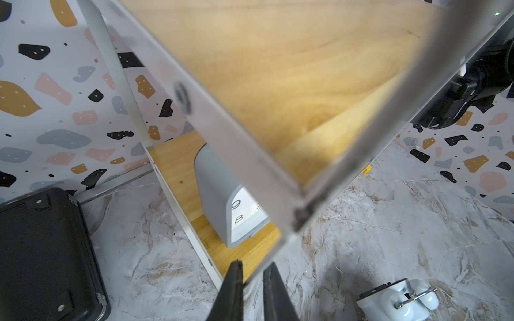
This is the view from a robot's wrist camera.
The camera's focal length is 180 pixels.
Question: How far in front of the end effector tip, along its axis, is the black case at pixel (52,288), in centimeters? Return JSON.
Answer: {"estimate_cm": 7.0}

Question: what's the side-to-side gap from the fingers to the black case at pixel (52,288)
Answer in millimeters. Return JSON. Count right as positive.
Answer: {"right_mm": -245}

